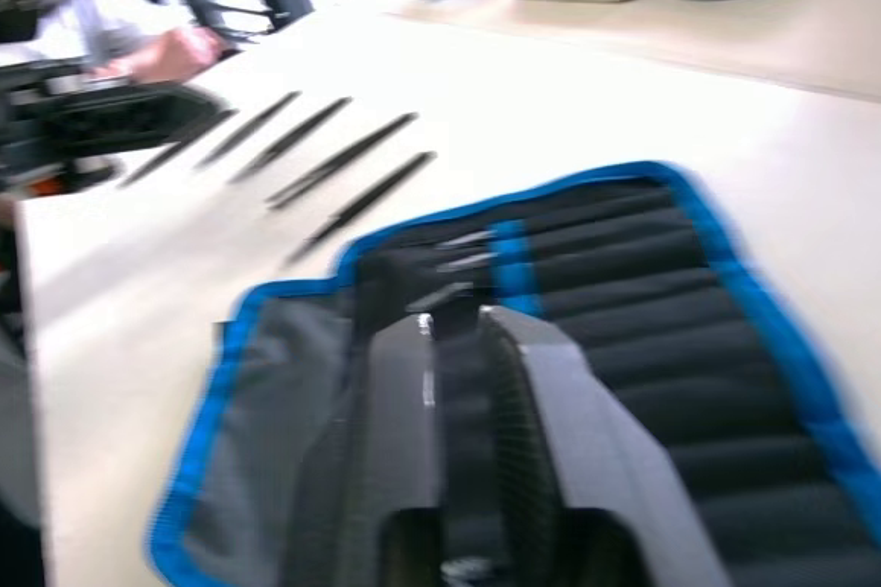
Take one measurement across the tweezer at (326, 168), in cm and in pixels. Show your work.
True size ~ 11.6 cm
Endpoints: (270, 206), (413, 112)
Apparent size = sqrt((413 - 270)**2 + (206 - 112)**2) = 171 px
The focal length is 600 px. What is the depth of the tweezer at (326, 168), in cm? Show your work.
Depth = focal length * true size / apparent size = 600 * 11.6 / 171 = 40.7 cm
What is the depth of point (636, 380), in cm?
18.6
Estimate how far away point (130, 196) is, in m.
0.47
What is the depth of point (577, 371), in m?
0.07
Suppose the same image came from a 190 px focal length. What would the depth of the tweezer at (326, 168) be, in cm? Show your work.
Depth = focal length * true size / apparent size = 190 * 11.6 / 171 = 12.9 cm
